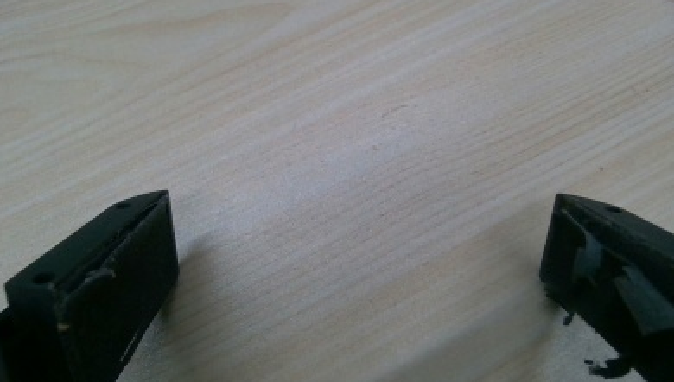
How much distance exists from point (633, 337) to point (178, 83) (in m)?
0.134

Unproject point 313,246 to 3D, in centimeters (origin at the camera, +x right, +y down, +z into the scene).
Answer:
(-0.6, 1.5, 10.1)

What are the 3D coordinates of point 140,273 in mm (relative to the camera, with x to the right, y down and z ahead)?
(-38, 16, 72)

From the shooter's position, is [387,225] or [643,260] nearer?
[643,260]

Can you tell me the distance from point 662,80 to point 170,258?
161 mm

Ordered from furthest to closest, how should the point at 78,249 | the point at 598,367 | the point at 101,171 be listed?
1. the point at 101,171
2. the point at 598,367
3. the point at 78,249

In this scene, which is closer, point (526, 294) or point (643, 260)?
point (643, 260)

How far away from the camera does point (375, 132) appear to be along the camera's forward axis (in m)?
0.117

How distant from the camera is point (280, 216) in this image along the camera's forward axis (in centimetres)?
10.4

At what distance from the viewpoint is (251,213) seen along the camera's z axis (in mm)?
105

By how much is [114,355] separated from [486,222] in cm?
9.2

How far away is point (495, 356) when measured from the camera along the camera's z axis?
0.089 meters

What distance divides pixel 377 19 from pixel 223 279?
105mm

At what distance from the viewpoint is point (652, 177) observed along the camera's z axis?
111 mm

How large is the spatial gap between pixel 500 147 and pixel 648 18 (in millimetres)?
86

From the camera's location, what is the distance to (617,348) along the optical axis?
0.068m

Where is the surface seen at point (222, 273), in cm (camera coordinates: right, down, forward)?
(-3.0, 2.2, 9.7)

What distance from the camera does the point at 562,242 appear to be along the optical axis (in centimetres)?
8.0

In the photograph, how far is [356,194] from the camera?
0.108 m

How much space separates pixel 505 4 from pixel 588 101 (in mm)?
49

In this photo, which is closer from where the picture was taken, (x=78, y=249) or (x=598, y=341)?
(x=78, y=249)

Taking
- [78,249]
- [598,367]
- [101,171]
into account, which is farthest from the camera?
[101,171]

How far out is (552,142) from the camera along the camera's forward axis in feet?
0.379
